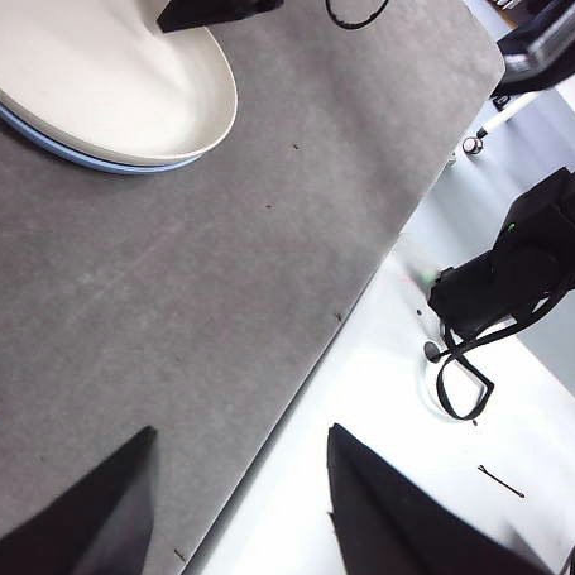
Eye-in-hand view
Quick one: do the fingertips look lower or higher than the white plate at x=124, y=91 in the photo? Lower.
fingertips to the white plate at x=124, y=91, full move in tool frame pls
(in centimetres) Left 8.9 centimetres, then up 6.9 centimetres, then forward 34.6 centimetres.
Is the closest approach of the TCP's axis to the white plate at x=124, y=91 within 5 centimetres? Nope.
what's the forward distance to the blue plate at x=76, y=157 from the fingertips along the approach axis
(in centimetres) 27.0 centimetres.
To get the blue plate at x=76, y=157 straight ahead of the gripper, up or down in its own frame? Up.
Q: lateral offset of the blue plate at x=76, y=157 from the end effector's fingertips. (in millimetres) Left 108 millimetres.
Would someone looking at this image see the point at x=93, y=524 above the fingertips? Nope.
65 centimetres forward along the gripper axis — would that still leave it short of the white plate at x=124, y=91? Nope.
